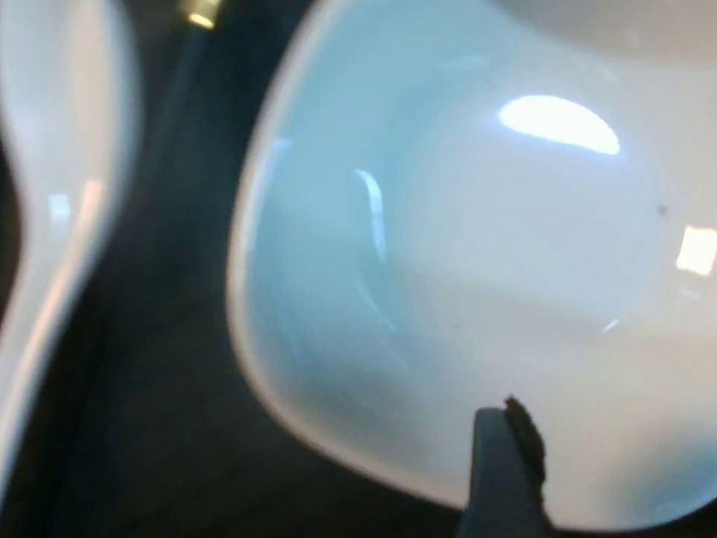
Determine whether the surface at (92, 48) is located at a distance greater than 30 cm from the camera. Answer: Nope.
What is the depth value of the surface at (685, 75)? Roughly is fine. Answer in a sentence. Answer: The z-distance from the camera to the surface at (685, 75) is 17 cm.
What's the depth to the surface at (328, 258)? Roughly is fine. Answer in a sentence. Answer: The depth at the surface at (328, 258) is 18 cm.
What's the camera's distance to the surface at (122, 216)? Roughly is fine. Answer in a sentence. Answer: The camera sees the surface at (122, 216) at a depth of 19 cm.
